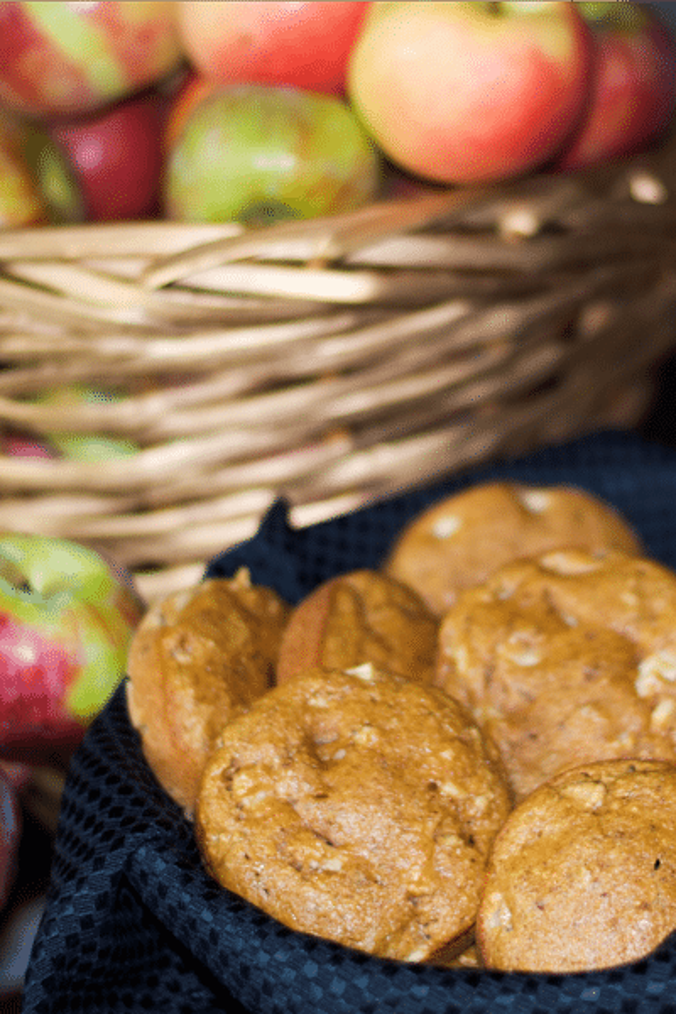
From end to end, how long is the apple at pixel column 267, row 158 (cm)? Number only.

7.0

